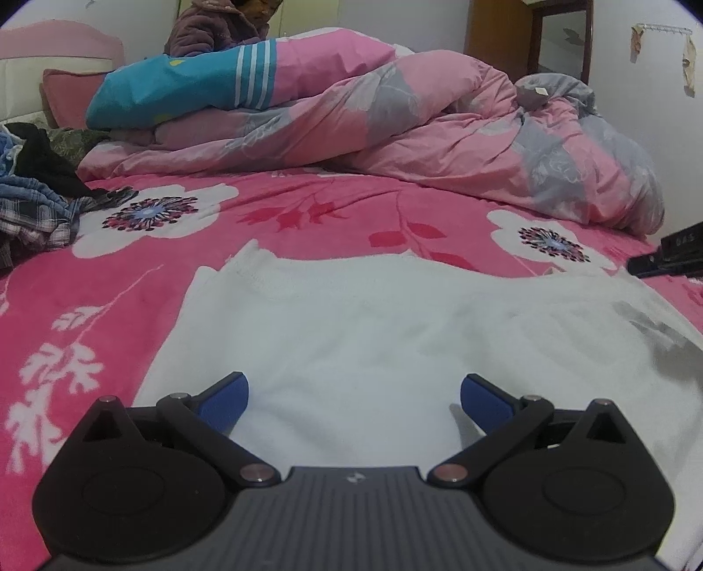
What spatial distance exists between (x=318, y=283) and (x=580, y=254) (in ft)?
1.395

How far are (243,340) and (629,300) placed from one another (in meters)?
0.367

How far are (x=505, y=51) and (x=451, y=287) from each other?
2657 mm

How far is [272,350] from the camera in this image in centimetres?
16.2

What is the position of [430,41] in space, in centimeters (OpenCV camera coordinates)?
(55.6, -187.8, 177.1)

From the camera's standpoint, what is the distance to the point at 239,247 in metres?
0.297

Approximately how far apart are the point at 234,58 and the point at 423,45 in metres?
2.054

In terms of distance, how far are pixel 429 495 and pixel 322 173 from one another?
0.606 meters

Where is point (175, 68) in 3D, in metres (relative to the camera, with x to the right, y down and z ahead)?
(-0.342, -0.447, 0.441)

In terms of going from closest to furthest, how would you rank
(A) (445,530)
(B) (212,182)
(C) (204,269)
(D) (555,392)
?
(A) (445,530), (D) (555,392), (C) (204,269), (B) (212,182)

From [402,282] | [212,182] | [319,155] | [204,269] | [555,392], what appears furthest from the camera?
[319,155]

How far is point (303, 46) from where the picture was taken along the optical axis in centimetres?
50.3

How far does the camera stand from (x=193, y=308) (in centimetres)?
17.0

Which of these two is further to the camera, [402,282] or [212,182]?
[212,182]

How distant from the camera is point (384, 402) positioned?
14.2cm

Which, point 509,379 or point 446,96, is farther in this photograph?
point 446,96

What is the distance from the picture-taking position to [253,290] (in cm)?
20.2

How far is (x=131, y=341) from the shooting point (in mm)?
163

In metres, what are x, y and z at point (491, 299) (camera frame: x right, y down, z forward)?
(0.103, -0.001, 0.231)

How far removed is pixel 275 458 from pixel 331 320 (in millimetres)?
94

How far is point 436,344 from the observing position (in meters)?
0.182

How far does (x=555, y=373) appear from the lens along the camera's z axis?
0.167m

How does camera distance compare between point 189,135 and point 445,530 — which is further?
point 189,135
